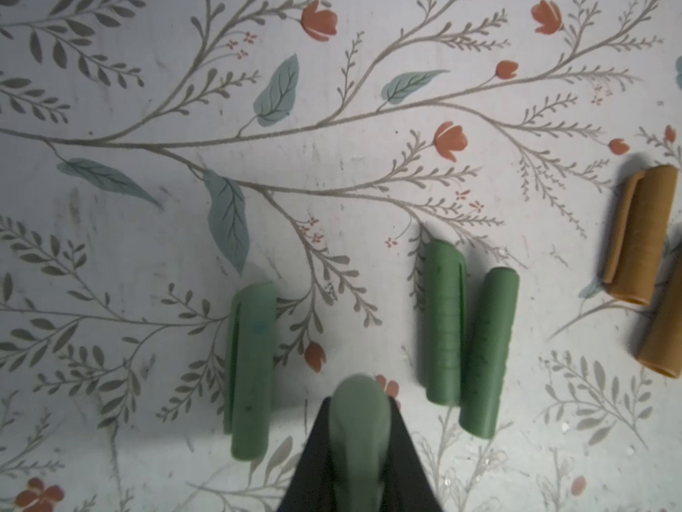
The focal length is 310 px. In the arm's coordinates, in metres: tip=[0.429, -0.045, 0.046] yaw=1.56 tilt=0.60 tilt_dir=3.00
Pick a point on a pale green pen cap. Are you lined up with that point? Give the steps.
Pale green pen cap: at (359, 434)
Going straight down, the gripper lands at: (356, 412)
Error right in the image ≈ -0.001 m
Error up in the image ≈ 0.004 m
Image right, in the arm's axes = (cos(yaw), sin(yaw)) = (cos(1.56), sin(1.56)) = (0.011, 1.000)
Image up, in the arm's axes = (-sin(yaw), cos(yaw)) = (-1.000, 0.011)
Move = error right * image right + error up * image up = -0.001 * (0.011, 1.000) + 0.004 * (-1.000, 0.011) = (-0.004, -0.001) m
Target = tip + move = (0.429, -0.045) + (-0.004, -0.001) = (0.425, -0.046) m
Length of the move = sqrt((-0.004)^2 + (-0.001)^2) = 0.004 m
Lined up (within 0.02 m)? 0.004 < 0.02, so yes
